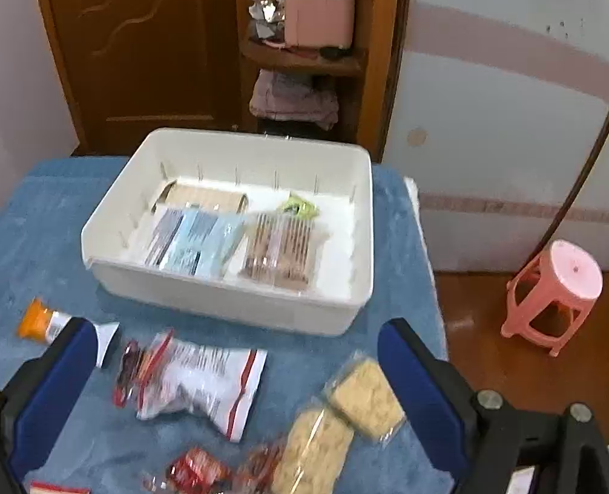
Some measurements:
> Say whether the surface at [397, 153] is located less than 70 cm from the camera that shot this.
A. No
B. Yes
A
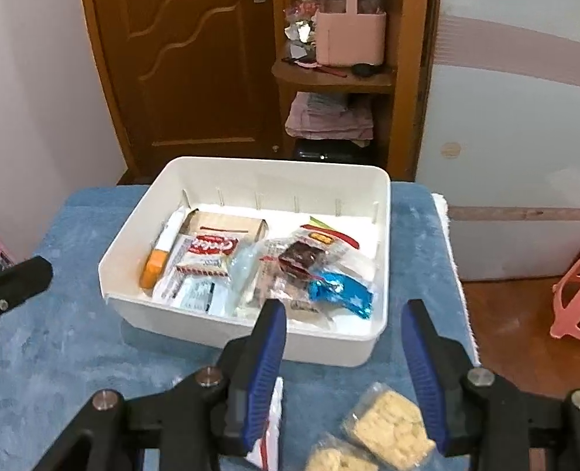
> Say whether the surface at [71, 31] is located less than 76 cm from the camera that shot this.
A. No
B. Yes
A
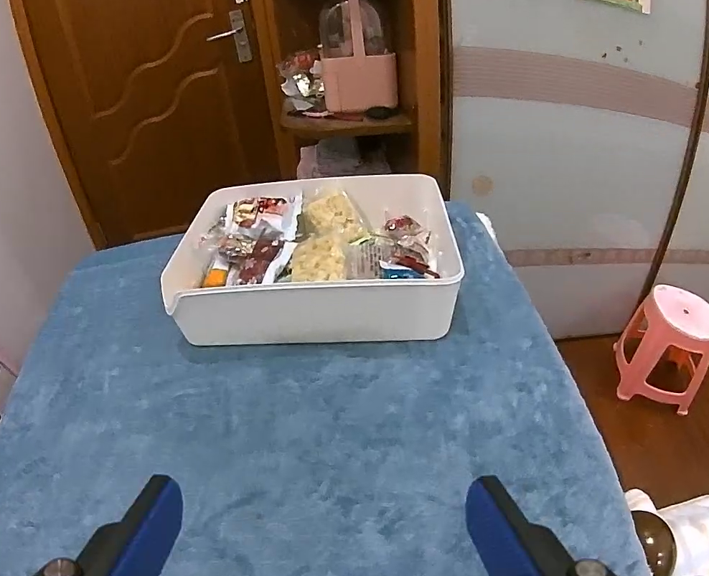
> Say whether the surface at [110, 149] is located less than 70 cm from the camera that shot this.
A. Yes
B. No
B
